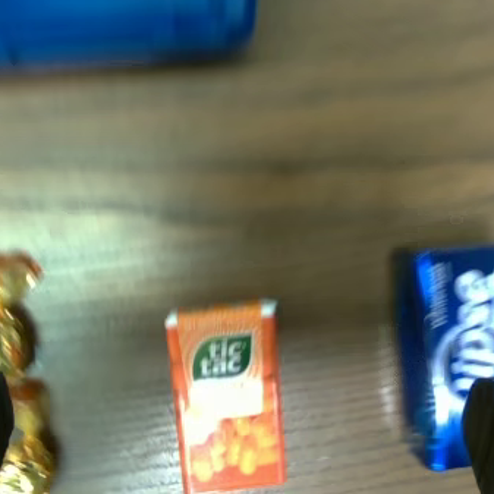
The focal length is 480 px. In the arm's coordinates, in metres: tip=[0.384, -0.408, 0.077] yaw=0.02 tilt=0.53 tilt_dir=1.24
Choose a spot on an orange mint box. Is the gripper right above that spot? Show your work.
Orange mint box: at (219, 337)
Where the gripper would land: (202, 342)
Error right in the picture ≈ 0.006 m
Error up in the picture ≈ 0.001 m
Picture right, in the arm's axes = (cos(yaw), sin(yaw)) = (cos(0.02), sin(0.02)) = (1.000, 0.020)
Picture up, in the arm's axes = (-sin(yaw), cos(yaw)) = (-0.020, 1.000)
Move = error right × picture right + error up × picture up = 0.006 × (1.000, 0.020) + 0.001 × (-0.020, 1.000) = (0.006, 0.001) m
Target = tip + move = (0.384, -0.408) + (0.006, 0.001) = (0.390, -0.407) m
Distance to move = √(0.006² + 0.001²) = 0.006 m
Lined up (within 0.02 m)? 0.006 < 0.02, so yes
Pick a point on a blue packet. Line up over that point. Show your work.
Blue packet: at (461, 324)
Where the gripper would land: (202, 342)
Error right in the picture ≈ 0.086 m
Error up in the picture ≈ 0.007 m
Picture right, in the arm's axes = (cos(yaw), sin(yaw)) = (cos(0.02), sin(0.02)) = (1.000, 0.020)
Picture up, in the arm's axes = (-sin(yaw), cos(yaw)) = (-0.020, 1.000)
Move = error right × picture right + error up × picture up = 0.086 × (1.000, 0.020) + 0.007 × (-0.020, 1.000) = (0.086, 0.009) m
Target = tip + move = (0.384, -0.408) + (0.086, 0.009) = (0.470, -0.399) m
Distance to move = √(0.086² + 0.009²) = 0.086 m
Already lined up (within 0.02 m)? 0.086 ≥ 0.02, so no
